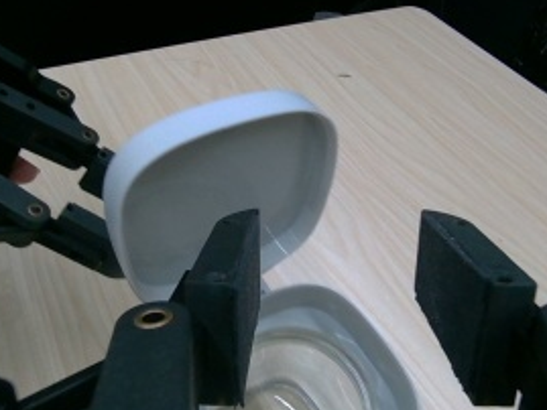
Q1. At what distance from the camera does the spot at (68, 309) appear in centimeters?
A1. 26.6 cm.

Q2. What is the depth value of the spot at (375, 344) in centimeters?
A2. 16.3 cm.

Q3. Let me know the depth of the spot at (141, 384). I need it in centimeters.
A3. 5.7 cm.

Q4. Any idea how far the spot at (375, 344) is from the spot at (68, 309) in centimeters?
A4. 18.9 cm.

